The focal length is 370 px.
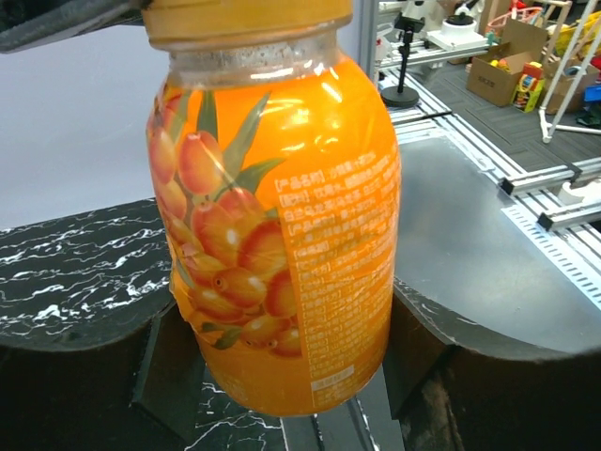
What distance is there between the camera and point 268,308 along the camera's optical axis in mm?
84

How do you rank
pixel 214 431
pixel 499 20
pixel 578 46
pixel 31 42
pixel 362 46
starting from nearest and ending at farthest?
pixel 31 42
pixel 214 431
pixel 362 46
pixel 578 46
pixel 499 20

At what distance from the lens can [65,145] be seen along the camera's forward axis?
75.3 cm

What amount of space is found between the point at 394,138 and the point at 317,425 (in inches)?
18.54

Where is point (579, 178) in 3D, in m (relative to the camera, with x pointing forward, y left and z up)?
(0.758, -0.582, 0.105)

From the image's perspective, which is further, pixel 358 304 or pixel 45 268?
pixel 45 268

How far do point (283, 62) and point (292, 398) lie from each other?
8.4cm

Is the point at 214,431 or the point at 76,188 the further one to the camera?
the point at 76,188

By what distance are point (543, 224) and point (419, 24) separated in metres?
0.609

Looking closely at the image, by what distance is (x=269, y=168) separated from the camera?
0.231 feet

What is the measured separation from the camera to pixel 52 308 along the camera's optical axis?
2.053ft

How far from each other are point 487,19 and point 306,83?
11.519 feet

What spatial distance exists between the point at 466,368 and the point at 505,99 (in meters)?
3.127

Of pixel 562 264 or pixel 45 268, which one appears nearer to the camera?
pixel 562 264

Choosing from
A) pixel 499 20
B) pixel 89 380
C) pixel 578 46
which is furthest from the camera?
pixel 499 20

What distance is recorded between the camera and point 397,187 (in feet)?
0.297

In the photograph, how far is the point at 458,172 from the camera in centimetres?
82.2

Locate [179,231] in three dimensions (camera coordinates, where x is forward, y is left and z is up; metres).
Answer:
(0.081, 0.027, -0.001)

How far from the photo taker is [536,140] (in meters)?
2.358

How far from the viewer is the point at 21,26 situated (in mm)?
87

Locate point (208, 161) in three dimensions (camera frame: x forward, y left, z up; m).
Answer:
(0.072, 0.018, 0.013)

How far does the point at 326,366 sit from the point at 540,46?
10.526ft

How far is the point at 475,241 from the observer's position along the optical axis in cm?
67.3
